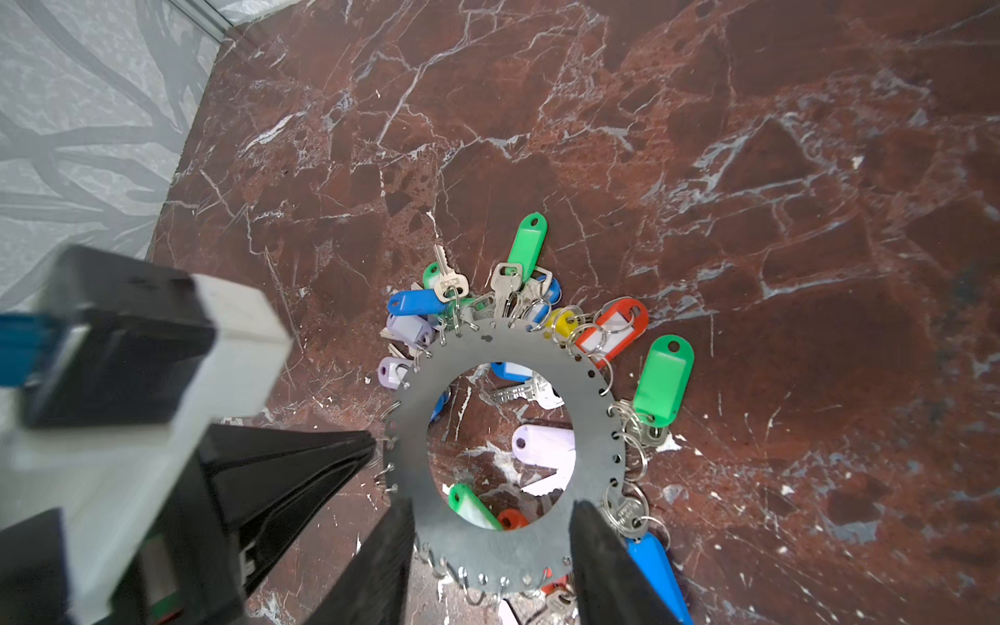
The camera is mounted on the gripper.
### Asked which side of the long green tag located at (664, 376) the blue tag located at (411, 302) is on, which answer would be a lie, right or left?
right

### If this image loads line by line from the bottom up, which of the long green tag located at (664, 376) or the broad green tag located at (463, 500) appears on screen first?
the broad green tag

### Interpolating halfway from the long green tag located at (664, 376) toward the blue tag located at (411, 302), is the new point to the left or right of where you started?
left

